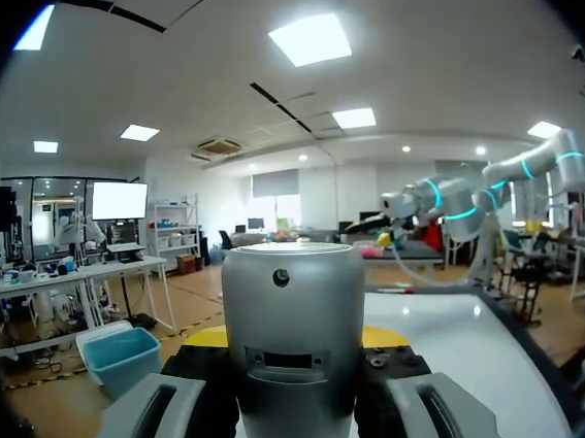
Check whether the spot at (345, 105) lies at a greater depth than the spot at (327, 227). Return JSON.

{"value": false}

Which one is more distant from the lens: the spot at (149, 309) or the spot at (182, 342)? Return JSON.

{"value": "spot at (149, 309)"}

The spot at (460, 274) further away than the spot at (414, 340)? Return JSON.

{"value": true}

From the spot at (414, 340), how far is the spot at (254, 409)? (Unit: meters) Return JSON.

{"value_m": 0.47}

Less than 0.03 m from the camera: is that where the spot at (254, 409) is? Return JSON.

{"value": false}

